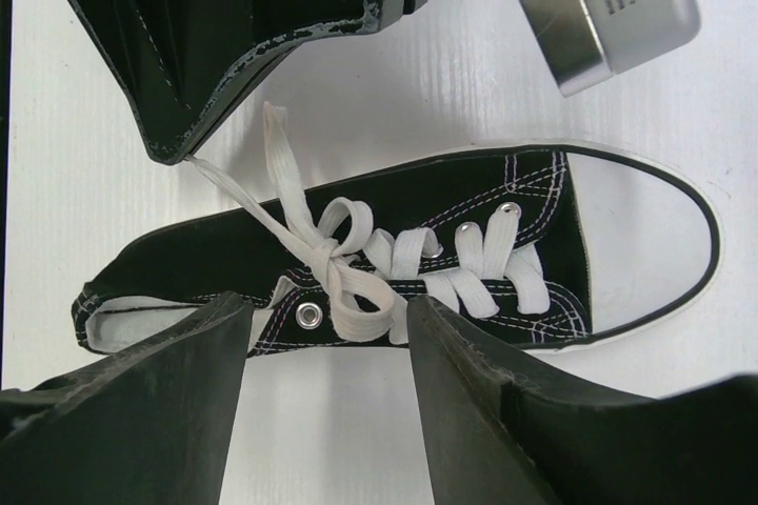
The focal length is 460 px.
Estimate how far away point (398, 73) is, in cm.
22.0
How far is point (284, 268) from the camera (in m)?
0.18
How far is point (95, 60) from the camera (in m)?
0.24
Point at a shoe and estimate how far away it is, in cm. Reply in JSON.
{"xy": [558, 241], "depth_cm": 16.8}
